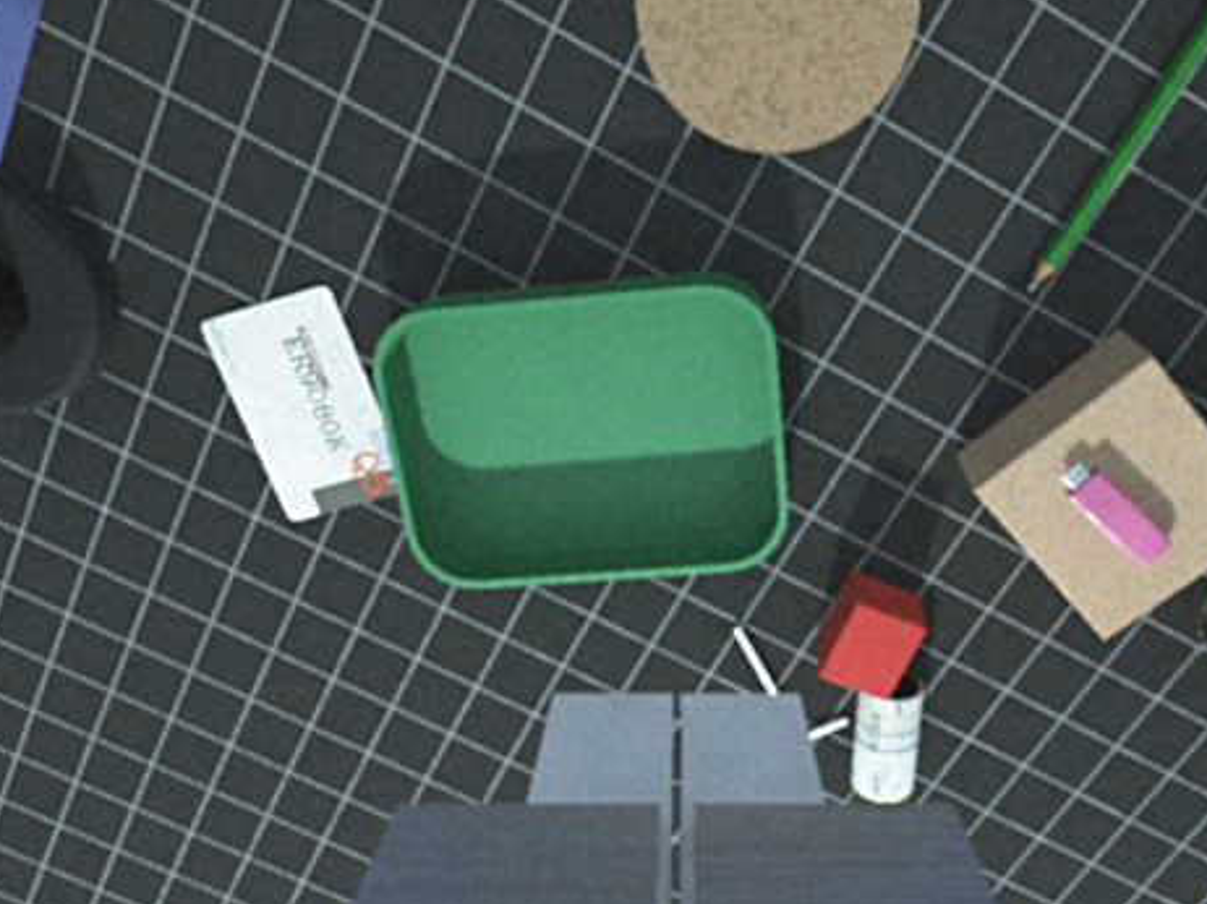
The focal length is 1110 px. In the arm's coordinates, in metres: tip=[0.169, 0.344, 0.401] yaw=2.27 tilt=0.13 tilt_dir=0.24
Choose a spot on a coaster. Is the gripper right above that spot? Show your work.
Coaster: at (777, 6)
Spot straight below the gripper: (726, 263)
Offset right in the image ≈ 0.014 m
Offset up in the image ≈ 0.087 m
Image right, in the arm's axes = (cos(yaw), sin(yaw)) = (cos(2.27), sin(2.27)) = (-0.644, 0.765)
Image up, in the arm's axes = (-sin(yaw), cos(yaw)) = (-0.765, -0.644)
Move = offset right * image right + offset up * image up = 0.014 * (-0.644, 0.765) + 0.087 * (-0.765, -0.644) = (-0.076, -0.045) m
Goal = tip + move = (0.169, 0.344) + (-0.076, -0.045) = (0.093, 0.299) m
Distance to move = sqrt((-0.076)^2 + (-0.045)^2) = 0.088 m
Lined up (within 0.02 m)? 0.088 >= 0.02, so no
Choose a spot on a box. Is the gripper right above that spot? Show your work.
Box: at (1142, 455)
Spot straight below the gripper: (726, 263)
Offset right in the image ≈ 0.148 m
Offset up in the image ≈ -0.057 m
Image right, in the arm's axes = (cos(yaw), sin(yaw)) = (cos(2.27), sin(2.27)) = (-0.644, 0.765)
Image up, in the arm's axes = (-sin(yaw), cos(yaw)) = (-0.765, -0.644)
Move = offset right * image right + offset up * image up = 0.148 * (-0.644, 0.765) + (-0.057) * (-0.765, -0.644) = (-0.052, 0.150) m
Goal = tip + move = (0.169, 0.344) + (-0.052, 0.150) = (0.117, 0.494) m
Distance to move = sqrt((-0.052)^2 + 0.150^2) = 0.159 m
Lined up (within 0.02 m)? 0.159 >= 0.02, so no
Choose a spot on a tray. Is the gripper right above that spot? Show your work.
Tray: at (586, 429)
Spot straight below the gripper: (726, 263)
Offset right in the image ≈ -0.053 m
Offset up in the image ≈ -0.064 m
Image right, in the arm's axes = (cos(yaw), sin(yaw)) = (cos(2.27), sin(2.27)) = (-0.644, 0.765)
Image up, in the arm's axes = (-sin(yaw), cos(yaw)) = (-0.765, -0.644)
Move = offset right * image right + offset up * image up = -0.053 * (-0.644, 0.765) + (-0.064) * (-0.765, -0.644) = (0.083, 0.001) m
Goal = tip + move = (0.169, 0.344) + (0.083, 0.001) = (0.252, 0.345) m
Distance to move = sqrt(0.083^2 + 0.001^2) = 0.083 m
Lined up (within 0.02 m)? 0.083 >= 0.02, so no
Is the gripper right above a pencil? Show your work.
Pencil: at (1166, 90)
Spot straight below the gripper: (726, 263)
Offset right in the image ≈ 0.146 m
Offset up in the image ≈ 0.062 m
Image right, in the arm's axes = (cos(yaw), sin(yaw)) = (cos(2.27), sin(2.27)) = (-0.644, 0.765)
Image up, in the arm's axes = (-sin(yaw), cos(yaw)) = (-0.765, -0.644)
Move = offset right * image right + offset up * image up = 0.146 * (-0.644, 0.765) + 0.062 * (-0.765, -0.644) = (-0.141, 0.072) m
Goal = tip + move = (0.169, 0.344) + (-0.141, 0.072) = (0.028, 0.416) m
Distance to move = sqrt((-0.141)^2 + 0.072^2) = 0.158 m
Lined up (within 0.02 m)? 0.158 >= 0.02, so no
